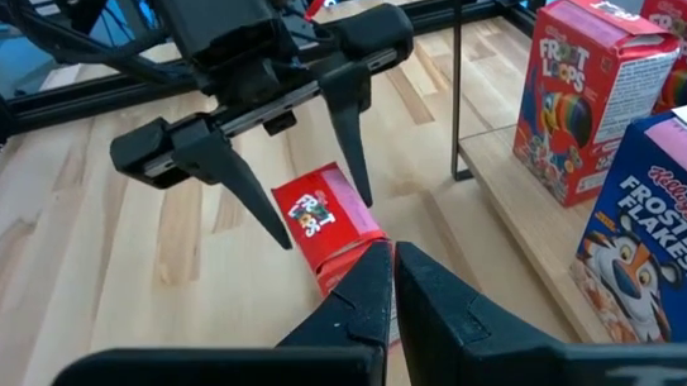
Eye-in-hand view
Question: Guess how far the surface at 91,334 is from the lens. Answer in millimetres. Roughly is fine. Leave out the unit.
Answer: 335

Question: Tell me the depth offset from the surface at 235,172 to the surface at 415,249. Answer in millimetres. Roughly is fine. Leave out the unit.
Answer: -135

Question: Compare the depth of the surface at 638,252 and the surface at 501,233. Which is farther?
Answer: surface at 501,233

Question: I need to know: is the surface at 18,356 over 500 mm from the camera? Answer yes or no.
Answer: No

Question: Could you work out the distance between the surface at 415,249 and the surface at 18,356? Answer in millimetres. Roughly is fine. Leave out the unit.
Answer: 378

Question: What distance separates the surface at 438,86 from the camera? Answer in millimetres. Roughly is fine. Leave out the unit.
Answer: 503

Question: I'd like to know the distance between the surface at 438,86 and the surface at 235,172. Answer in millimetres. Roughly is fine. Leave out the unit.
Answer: 345

